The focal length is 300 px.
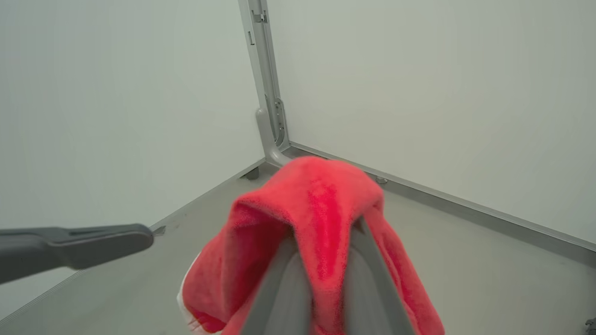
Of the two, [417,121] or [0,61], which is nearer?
[0,61]

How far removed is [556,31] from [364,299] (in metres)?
0.641

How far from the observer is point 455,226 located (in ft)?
2.483

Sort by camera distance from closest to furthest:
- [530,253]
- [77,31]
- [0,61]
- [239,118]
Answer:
[0,61], [77,31], [530,253], [239,118]

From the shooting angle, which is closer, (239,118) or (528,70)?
(528,70)

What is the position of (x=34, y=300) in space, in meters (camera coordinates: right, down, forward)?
(-0.616, 0.311, 0.705)

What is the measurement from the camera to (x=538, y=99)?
0.527 meters

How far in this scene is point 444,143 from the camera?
69.6 centimetres

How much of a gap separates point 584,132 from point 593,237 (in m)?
0.242

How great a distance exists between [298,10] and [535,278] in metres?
0.868

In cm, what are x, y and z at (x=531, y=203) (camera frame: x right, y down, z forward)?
(52.2, 8.1, 62.2)

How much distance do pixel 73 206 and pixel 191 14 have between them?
0.496 m

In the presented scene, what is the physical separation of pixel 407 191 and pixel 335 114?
1.066 ft

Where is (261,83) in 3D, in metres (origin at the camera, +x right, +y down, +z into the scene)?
(-0.109, -0.253, 0.895)

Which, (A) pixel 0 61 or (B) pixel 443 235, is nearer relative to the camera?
(A) pixel 0 61

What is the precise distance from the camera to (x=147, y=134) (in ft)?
2.334

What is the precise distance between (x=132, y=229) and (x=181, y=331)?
0.612m

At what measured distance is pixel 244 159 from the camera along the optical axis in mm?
947

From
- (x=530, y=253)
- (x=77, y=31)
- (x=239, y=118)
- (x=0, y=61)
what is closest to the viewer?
(x=0, y=61)

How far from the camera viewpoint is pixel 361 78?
0.766 meters

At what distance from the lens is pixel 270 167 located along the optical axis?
108.4 cm

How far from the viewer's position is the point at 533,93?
528 mm

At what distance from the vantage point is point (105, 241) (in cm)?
13.5
